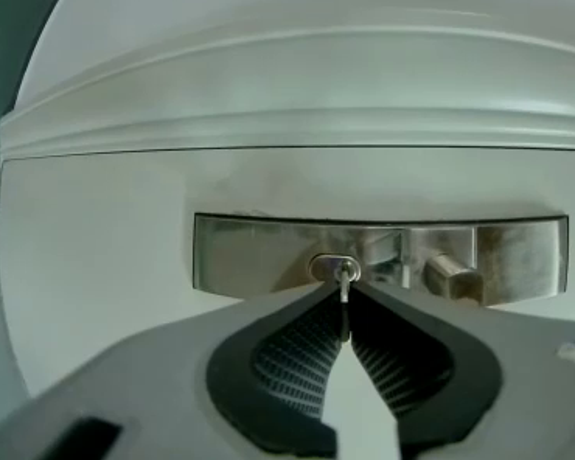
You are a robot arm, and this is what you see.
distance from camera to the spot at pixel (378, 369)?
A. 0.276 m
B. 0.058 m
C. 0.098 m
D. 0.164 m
C
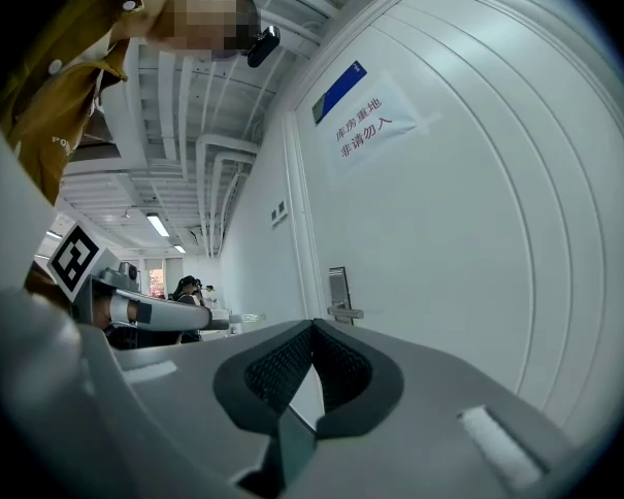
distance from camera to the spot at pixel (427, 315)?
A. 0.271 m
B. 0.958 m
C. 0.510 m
A
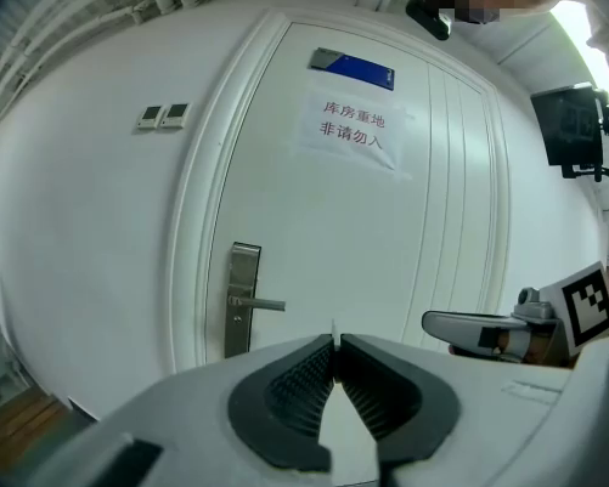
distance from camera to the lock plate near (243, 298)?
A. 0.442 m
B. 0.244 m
A
